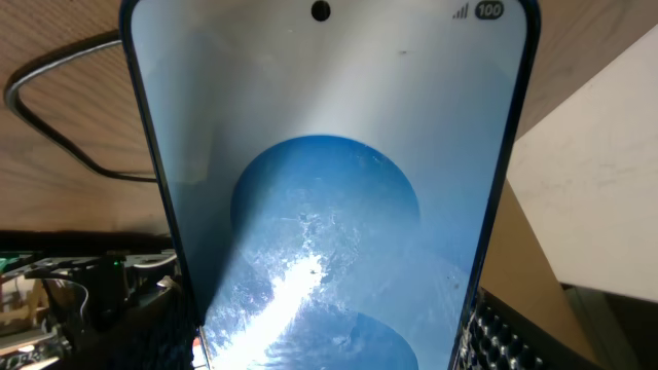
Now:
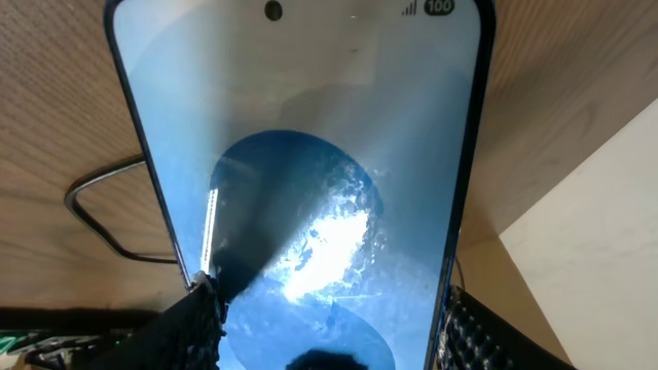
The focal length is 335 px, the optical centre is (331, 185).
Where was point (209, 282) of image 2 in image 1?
on the gripper
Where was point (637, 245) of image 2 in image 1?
[642, 160]
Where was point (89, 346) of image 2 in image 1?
[88, 267]
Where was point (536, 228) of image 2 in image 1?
[536, 148]
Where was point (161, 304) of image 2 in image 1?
[156, 228]
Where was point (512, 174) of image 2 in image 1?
hidden
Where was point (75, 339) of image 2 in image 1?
[71, 260]
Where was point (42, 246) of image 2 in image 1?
[1, 161]
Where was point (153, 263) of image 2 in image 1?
[137, 183]
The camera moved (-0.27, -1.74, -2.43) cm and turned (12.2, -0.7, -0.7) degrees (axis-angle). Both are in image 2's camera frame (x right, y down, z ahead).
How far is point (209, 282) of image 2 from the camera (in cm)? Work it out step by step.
Match in image 1: it moves with the camera, so can't triangulate
Estimated depth ≈ 9.0 cm
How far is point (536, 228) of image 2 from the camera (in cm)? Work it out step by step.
Match in image 1: (536, 148)
Lens distortion: small
With the camera's turn undone = (536, 148) rotated by (-12.2, 0.7, 0.7) degrees = (542, 222)
Shift in x = 542 − 536 = 6 px, too small to triangulate
Estimated depth ≈ 73.5 cm
